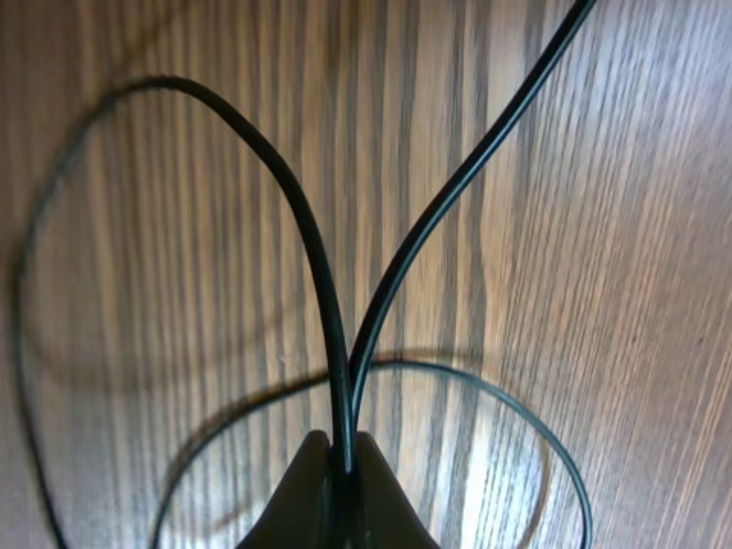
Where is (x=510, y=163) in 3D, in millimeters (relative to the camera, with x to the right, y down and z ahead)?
(51, -39, 177)

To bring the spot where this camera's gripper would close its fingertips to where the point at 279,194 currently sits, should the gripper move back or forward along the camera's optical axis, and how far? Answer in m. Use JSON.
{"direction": "forward", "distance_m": 0.072}

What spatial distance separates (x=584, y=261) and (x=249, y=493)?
15.8 cm

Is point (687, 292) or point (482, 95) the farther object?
point (687, 292)

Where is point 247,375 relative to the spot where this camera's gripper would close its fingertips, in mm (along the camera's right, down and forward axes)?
(-39, 3, 86)

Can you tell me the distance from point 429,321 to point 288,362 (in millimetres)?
54

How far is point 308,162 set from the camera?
0.166 m

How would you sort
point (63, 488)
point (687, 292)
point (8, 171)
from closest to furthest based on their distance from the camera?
point (8, 171) → point (63, 488) → point (687, 292)

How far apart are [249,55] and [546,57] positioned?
0.099 meters

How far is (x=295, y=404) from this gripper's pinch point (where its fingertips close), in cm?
9.6

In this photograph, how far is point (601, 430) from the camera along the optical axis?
0.695 ft

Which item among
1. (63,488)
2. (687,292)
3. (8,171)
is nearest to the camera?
(8,171)

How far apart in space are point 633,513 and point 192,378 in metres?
0.201

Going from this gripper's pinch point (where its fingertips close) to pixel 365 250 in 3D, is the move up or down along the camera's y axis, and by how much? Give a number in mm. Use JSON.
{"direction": "up", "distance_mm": 43}

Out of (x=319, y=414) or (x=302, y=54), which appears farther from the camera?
(x=319, y=414)

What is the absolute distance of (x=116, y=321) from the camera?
168mm

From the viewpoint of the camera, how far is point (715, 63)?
0.590 feet

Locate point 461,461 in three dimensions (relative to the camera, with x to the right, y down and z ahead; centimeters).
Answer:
(3.9, 7.7, 20.5)

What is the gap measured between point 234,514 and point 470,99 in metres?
0.181

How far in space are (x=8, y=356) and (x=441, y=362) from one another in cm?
15.6

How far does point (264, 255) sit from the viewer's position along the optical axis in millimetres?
171

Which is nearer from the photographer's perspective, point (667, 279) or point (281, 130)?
point (281, 130)

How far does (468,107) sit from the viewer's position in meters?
0.170

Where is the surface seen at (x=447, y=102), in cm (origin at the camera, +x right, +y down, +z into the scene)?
(2.7, -5.8, 16.8)

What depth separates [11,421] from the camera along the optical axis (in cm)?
17.1

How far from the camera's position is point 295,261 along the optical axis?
0.569ft

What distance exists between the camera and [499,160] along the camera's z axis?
176mm
